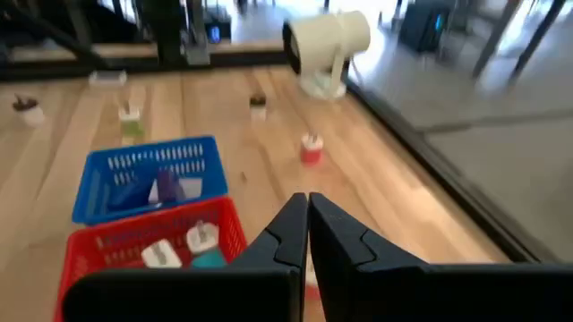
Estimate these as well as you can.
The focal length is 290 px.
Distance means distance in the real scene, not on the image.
dist point (x=82, y=80) to point (x=481, y=98)	300.4 centimeters
closest to lens, point (x=421, y=42) or point (x=192, y=53)	point (x=192, y=53)
shallower of point (x=481, y=98) and point (x=306, y=131)	point (x=306, y=131)
straight-line distance point (x=291, y=108) to point (x=421, y=42)	307.3 centimeters
depth of point (x=262, y=27)	298.3 centimeters
point (x=291, y=108) range from camera	57.5 centimeters
point (x=82, y=80) depth estimate	60.1 centimeters
